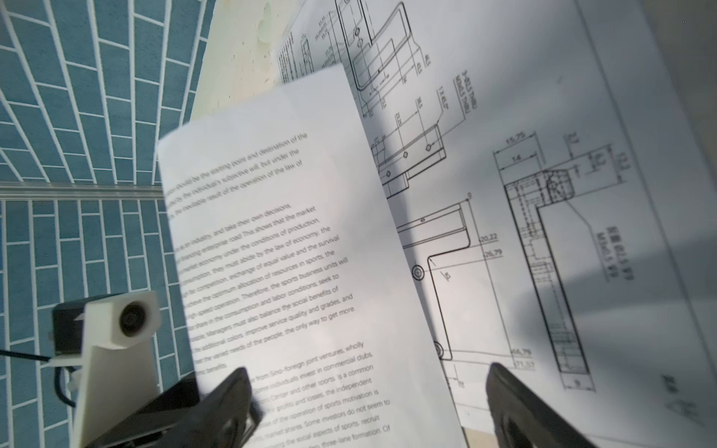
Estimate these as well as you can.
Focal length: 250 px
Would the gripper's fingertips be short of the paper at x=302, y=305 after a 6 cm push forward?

no

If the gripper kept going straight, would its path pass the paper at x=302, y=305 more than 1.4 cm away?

yes

